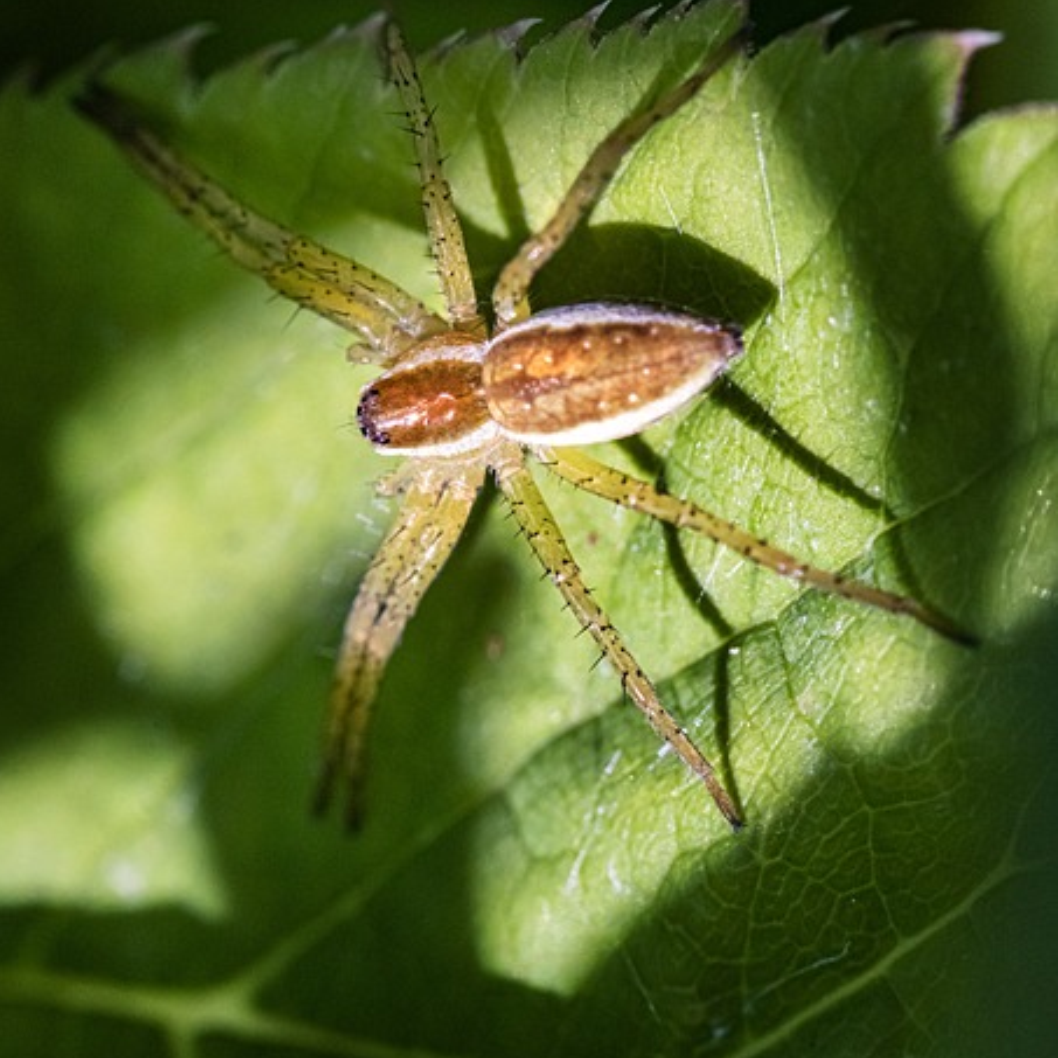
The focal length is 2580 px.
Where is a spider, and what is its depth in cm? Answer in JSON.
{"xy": [484, 398], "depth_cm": 8.1}
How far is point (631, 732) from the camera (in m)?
0.074
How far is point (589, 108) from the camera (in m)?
0.073
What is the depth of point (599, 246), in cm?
7.6
